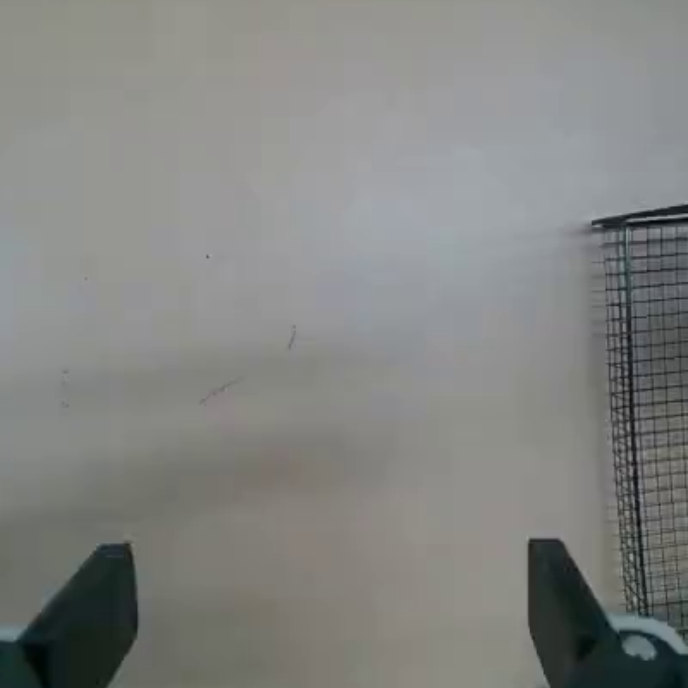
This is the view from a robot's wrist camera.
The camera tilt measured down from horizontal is 84°.
